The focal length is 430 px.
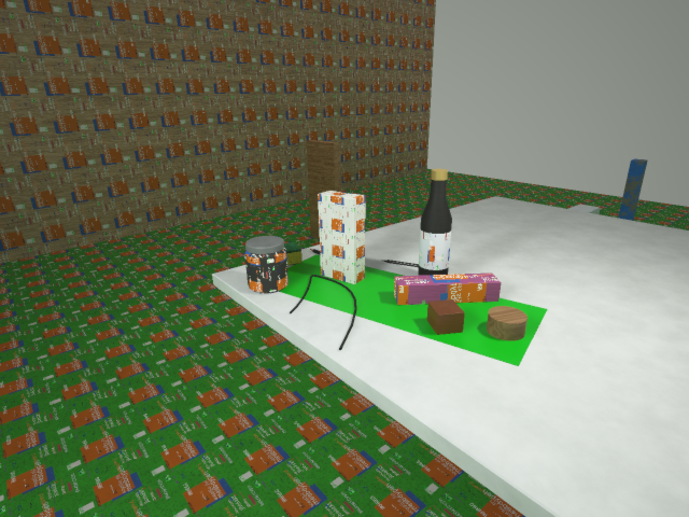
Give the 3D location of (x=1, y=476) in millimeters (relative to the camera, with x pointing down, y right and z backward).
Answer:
(644, -1014, -1261)

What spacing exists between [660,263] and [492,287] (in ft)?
1.567

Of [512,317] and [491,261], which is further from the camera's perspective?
[491,261]

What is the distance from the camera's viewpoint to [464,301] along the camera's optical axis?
794 mm

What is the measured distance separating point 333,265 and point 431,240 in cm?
21.1

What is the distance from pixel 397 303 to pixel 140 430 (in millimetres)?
1124

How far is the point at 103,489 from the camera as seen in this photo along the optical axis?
3.982ft

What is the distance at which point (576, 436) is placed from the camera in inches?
19.05

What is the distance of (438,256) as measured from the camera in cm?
83.1

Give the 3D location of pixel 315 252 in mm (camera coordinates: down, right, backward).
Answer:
(-15, -70, -1049)

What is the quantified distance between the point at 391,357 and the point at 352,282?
10.54 inches

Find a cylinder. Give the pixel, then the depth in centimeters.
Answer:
(506,323), 66.2 centimeters

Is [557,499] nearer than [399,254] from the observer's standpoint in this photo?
Yes

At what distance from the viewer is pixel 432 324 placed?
0.710 m

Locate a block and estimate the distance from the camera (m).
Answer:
(445, 317), 0.681 m

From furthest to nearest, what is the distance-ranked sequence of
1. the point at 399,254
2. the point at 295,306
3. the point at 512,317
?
the point at 399,254 > the point at 295,306 > the point at 512,317

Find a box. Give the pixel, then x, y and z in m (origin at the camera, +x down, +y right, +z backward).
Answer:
[341,236], at (-0.045, -0.005, -0.861)

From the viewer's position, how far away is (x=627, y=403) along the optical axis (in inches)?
21.04

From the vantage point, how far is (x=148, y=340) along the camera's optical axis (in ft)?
6.412

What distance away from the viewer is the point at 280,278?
2.763 feet
